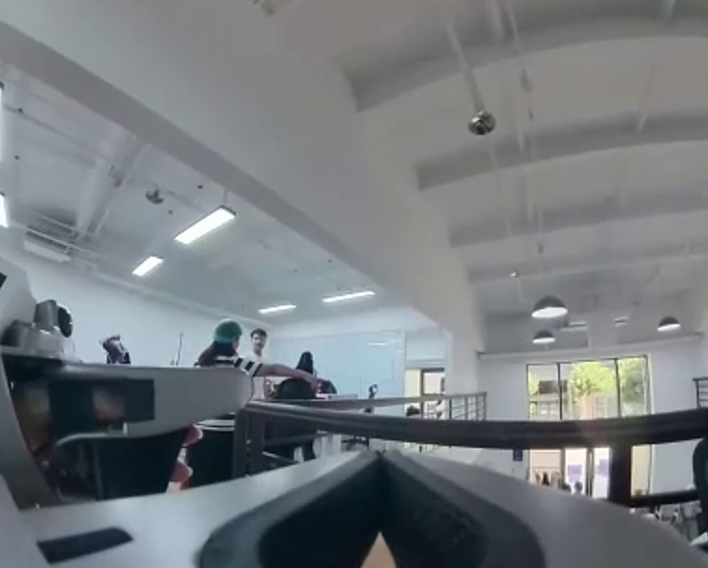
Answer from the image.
* **depth reading for the surface at 193,158:** 1.34 meters
* **depth reading for the surface at 191,165:** 1.39 meters
* **depth reading for the surface at 328,278:** 5.59 meters
* **depth reading for the surface at 426,105:** 2.53 meters
* **depth reading for the surface at 506,255:** 4.76 meters
* **depth reading for the surface at 635,381:** 4.12 meters
